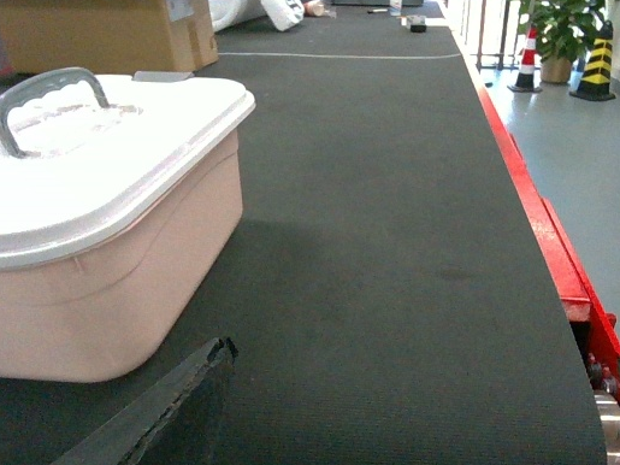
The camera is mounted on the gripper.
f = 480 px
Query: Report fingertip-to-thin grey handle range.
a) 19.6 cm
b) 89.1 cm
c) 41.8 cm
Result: c
